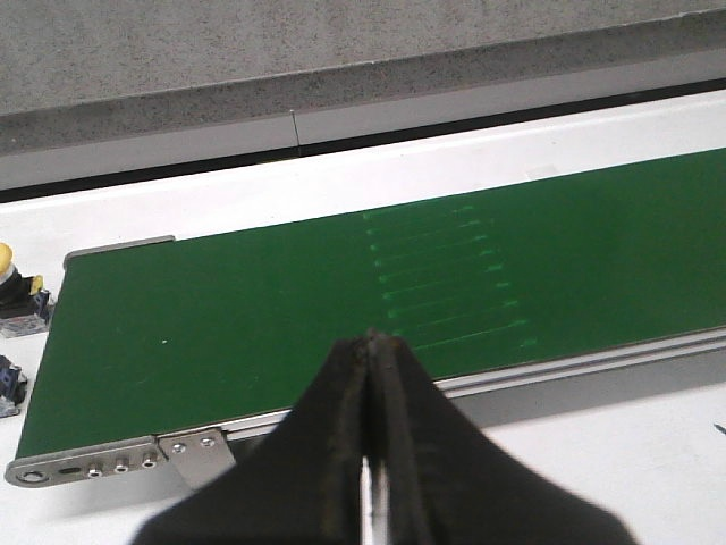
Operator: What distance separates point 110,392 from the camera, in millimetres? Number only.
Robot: 324
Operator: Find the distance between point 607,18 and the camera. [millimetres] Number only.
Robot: 532
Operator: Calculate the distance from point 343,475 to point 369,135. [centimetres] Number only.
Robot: 53.3
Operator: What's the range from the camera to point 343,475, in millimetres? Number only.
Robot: 70
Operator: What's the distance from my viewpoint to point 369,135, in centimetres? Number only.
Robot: 58.2
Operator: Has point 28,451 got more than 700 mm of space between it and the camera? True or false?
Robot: false
